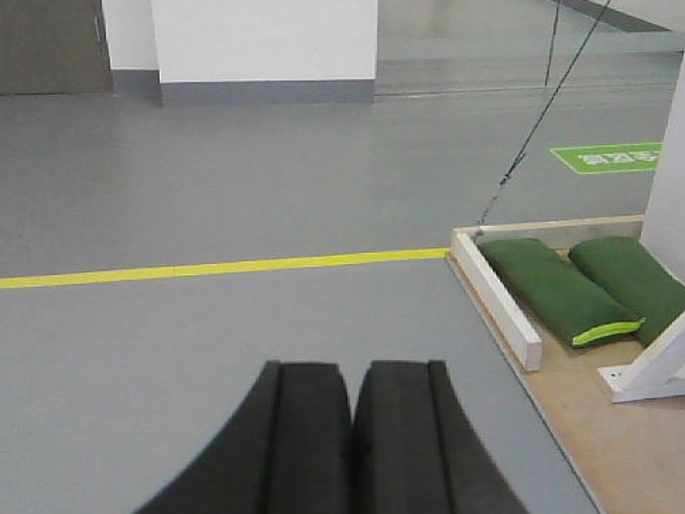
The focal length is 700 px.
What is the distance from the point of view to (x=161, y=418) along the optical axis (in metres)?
1.390

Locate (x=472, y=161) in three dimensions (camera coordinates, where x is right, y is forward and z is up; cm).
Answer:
(47.5, 253.7, 34.9)

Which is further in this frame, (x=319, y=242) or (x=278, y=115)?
(x=278, y=115)

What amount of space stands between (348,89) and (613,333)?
1940 millimetres

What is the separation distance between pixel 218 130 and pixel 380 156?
0.698 meters

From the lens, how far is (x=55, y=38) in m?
3.105

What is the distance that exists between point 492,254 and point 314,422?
1724 mm

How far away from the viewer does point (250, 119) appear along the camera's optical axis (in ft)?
9.669

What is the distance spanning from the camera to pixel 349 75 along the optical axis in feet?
10.234

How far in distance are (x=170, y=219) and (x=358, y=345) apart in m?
0.842

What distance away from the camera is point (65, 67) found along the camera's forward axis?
124.78 inches

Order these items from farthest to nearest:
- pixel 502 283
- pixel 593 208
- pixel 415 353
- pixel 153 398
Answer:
1. pixel 593 208
2. pixel 502 283
3. pixel 415 353
4. pixel 153 398

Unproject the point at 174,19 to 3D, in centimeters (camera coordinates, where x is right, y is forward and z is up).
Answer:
(-70.2, 290.4, 99.4)

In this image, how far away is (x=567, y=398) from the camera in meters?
1.408

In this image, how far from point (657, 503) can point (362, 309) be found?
76.9 centimetres

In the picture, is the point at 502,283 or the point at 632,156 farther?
the point at 632,156

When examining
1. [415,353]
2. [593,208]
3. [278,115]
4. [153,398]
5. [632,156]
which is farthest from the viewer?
[278,115]

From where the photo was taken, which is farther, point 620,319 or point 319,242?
point 319,242

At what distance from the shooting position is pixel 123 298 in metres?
1.759

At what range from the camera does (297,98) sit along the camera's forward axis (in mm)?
3134

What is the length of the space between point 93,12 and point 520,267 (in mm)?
2321

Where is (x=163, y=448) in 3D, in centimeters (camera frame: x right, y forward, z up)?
(-33.3, 132.1, -35.5)

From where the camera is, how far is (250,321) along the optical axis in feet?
5.482
